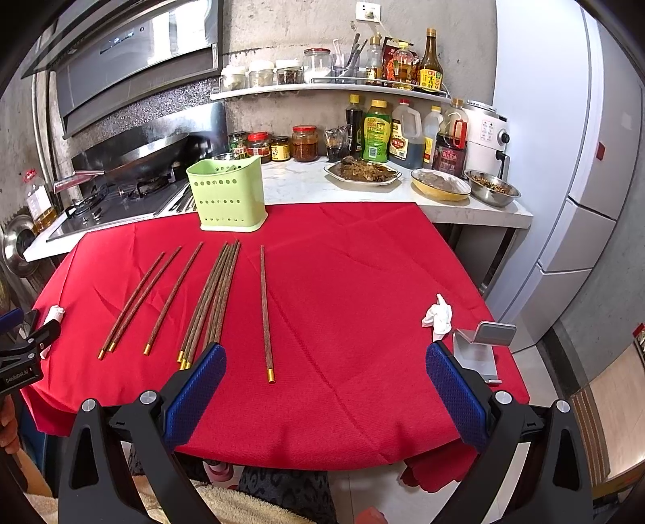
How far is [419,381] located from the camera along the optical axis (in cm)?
25.1

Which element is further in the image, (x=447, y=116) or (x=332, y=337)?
(x=447, y=116)

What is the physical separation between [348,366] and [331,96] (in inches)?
34.65

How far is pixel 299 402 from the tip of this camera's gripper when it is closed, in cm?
14.7

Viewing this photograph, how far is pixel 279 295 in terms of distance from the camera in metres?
0.349

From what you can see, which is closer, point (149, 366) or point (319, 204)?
point (149, 366)

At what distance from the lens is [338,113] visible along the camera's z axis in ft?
2.550

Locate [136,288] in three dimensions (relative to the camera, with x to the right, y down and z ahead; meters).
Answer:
(-0.331, 0.022, 0.343)

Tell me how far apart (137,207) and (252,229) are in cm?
47.2

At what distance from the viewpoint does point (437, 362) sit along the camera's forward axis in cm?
9.7

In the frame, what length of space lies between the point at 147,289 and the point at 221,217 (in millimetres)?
204

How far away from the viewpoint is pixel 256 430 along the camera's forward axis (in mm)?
211

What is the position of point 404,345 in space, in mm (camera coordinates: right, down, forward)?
(97, 87, 289)

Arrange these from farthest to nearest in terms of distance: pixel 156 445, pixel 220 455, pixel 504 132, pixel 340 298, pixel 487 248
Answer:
pixel 487 248
pixel 504 132
pixel 340 298
pixel 220 455
pixel 156 445

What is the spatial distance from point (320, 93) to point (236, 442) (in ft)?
3.202

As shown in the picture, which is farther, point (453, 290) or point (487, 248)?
point (487, 248)

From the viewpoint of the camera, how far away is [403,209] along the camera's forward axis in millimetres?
545

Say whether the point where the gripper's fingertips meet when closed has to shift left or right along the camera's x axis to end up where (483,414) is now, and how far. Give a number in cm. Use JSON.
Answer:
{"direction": "right", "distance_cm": 4.9}

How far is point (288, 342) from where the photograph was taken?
11.56 inches

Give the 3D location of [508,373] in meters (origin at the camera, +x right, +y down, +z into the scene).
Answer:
(0.240, 0.128, 0.242)

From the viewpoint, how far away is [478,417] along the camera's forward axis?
0.192 feet

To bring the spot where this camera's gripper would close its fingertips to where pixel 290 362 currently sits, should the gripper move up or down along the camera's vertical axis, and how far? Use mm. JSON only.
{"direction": "down", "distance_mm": 64}

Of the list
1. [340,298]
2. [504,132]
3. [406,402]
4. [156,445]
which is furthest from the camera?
[504,132]

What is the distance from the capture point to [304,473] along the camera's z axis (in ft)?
0.980

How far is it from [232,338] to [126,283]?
27.3 cm

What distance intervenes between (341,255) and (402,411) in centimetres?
26.5

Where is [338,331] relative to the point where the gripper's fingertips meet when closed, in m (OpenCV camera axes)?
(0.015, 0.034, 0.176)
